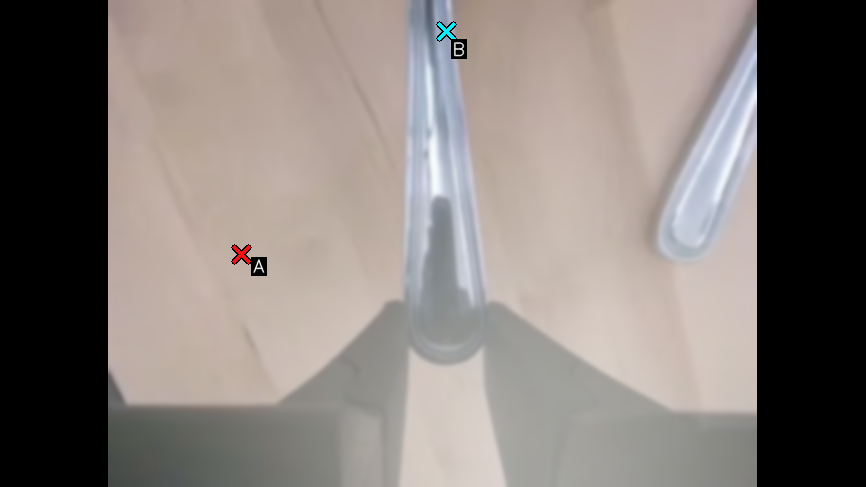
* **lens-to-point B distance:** 4 inches.
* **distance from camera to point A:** 6 inches.
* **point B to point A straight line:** 4 inches.
